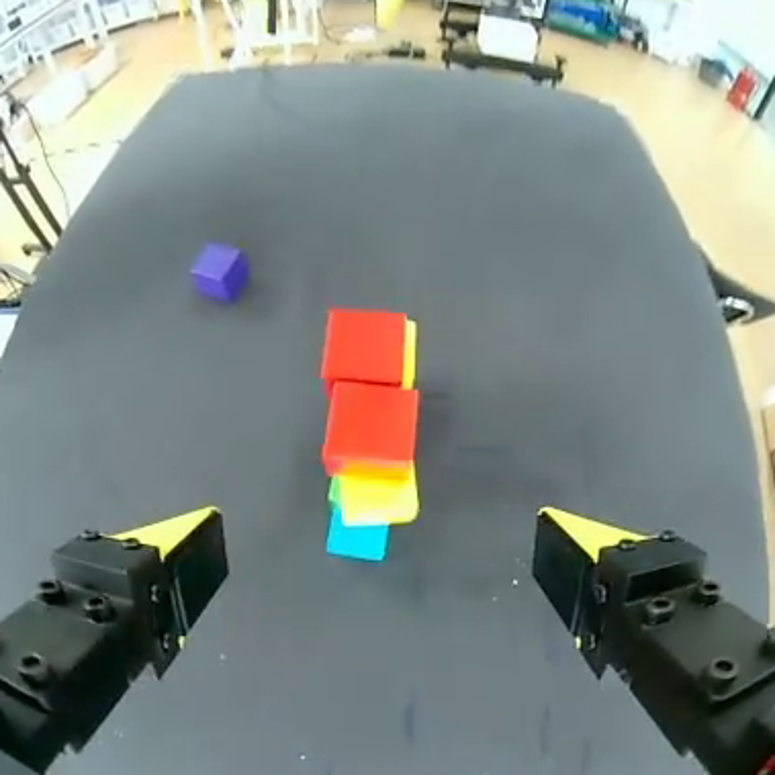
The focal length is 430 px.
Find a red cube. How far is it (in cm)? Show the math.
Pixel: (371, 418)
Edges: (325, 427), (415, 435)
Apparent size = √((415 − 325)² + (435 − 427)²) = 90 px
True size ≈ 3.1 cm
Depth = focal length × true size / apparent size = 430 × 3.1 / 90 = 14.8 cm
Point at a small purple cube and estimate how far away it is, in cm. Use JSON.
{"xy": [221, 270], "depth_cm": 28.8}
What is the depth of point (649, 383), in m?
0.30
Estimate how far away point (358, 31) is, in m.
2.34
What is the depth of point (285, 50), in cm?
211.1
